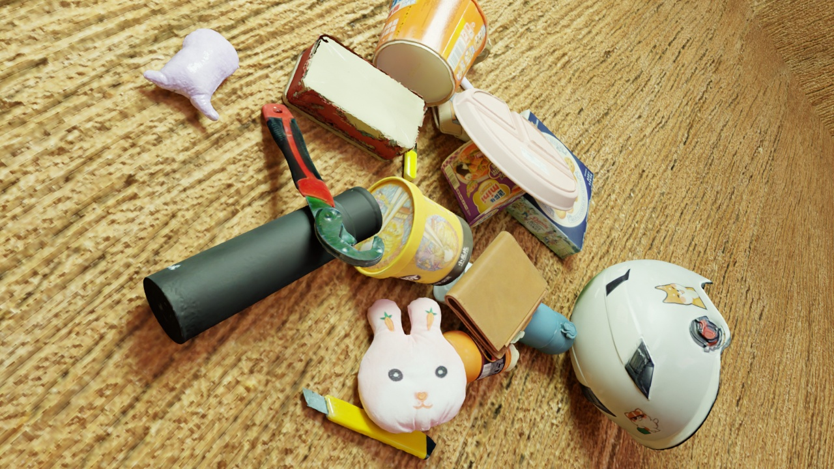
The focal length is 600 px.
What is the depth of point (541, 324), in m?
0.78
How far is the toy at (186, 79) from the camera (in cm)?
65.3
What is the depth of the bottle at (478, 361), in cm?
75.9
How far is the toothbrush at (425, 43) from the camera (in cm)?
94.0
